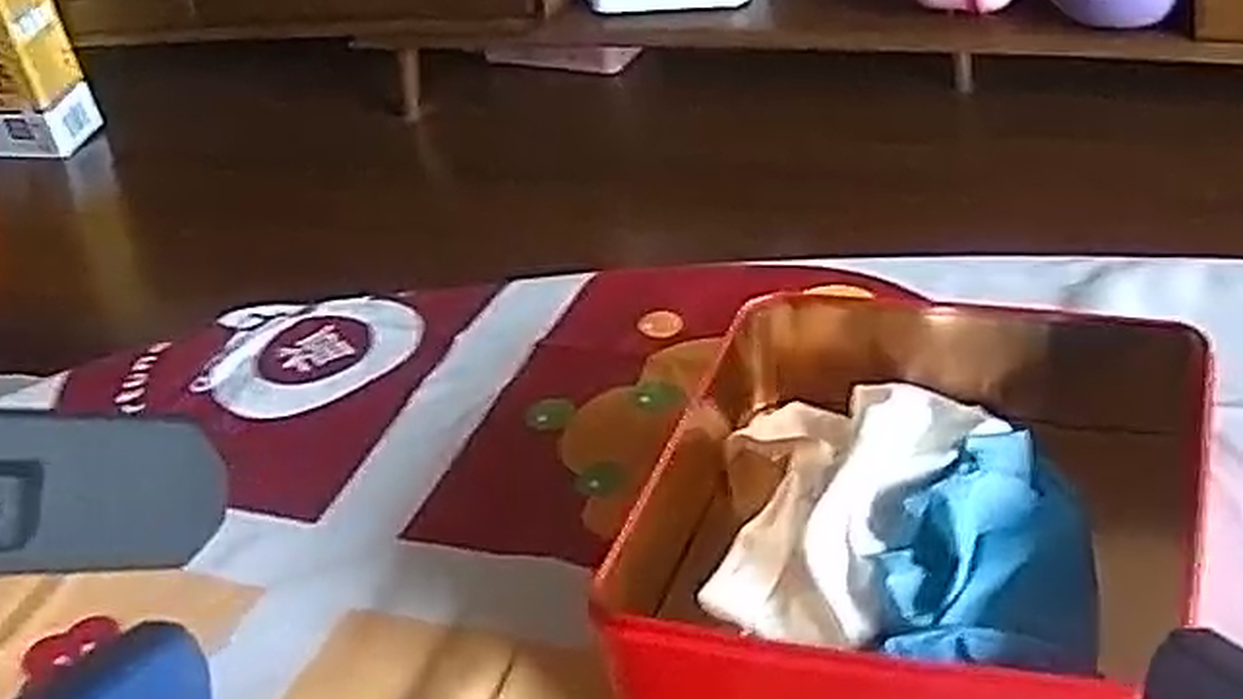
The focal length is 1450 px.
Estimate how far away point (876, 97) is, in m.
1.94
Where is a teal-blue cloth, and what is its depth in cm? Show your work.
Pixel: (988, 552)
Opposite edges: (883, 539), (1092, 553)
Apparent size = √((1092 - 883)² + (553 - 539)²) = 209 px
Physical size ≈ 7.1 cm
Depth = focal length · physical size / apparent size = 1450 · 7.1 / 209 = 49.3 cm
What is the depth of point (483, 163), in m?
1.95
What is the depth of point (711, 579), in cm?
48.1
